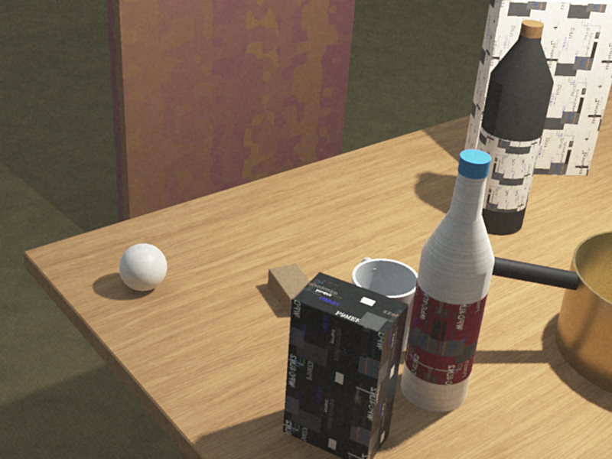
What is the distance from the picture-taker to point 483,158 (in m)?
0.867

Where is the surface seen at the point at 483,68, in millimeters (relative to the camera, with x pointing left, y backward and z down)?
(-285, -1426, -258)

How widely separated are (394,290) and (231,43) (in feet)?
3.918

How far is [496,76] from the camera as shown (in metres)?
1.227

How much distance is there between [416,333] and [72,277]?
1.566 feet

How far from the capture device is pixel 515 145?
1.249 m

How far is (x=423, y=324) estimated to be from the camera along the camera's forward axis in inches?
37.33

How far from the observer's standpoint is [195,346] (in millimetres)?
1067

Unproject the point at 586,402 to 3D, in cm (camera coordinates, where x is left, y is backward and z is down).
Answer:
(-32.3, -102.6, 19.9)

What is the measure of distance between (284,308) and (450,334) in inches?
10.61

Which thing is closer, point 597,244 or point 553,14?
point 597,244

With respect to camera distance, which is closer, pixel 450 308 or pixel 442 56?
pixel 450 308

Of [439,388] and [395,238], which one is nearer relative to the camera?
[439,388]

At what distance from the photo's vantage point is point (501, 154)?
1.261 meters

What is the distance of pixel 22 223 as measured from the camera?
244.1 cm

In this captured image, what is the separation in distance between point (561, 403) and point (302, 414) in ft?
1.022

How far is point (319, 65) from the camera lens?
2357 mm

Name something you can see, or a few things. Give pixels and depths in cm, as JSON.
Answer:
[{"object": "box", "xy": [343, 366], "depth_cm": 86.8}, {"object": "ball", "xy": [142, 267], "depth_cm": 111.7}]
